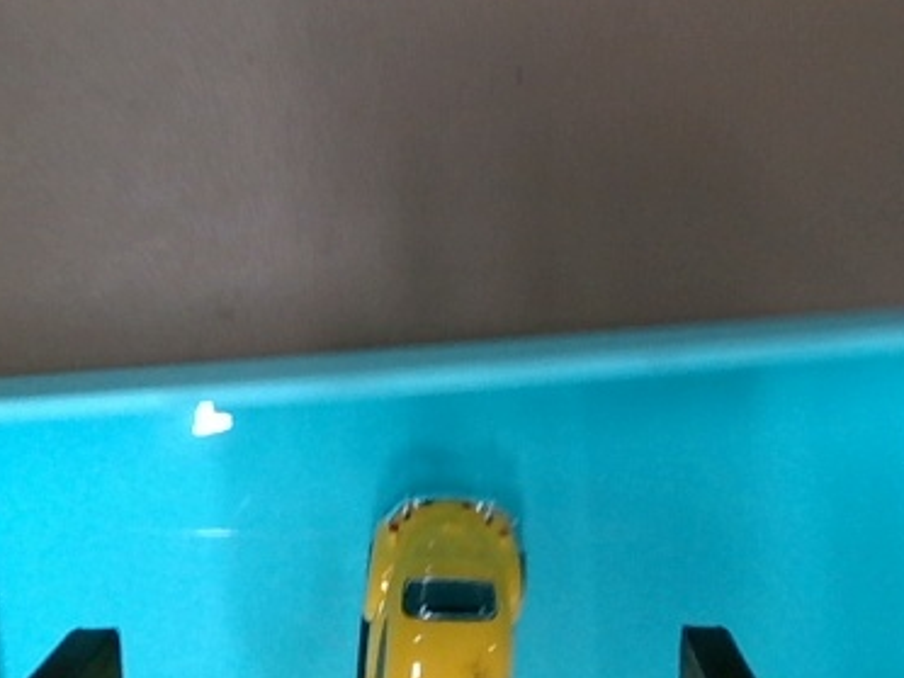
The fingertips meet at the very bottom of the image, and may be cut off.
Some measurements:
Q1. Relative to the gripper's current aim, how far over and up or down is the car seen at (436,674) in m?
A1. 0.003 to the right, 0.046 down

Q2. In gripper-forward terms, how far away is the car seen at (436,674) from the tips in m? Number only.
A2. 0.079

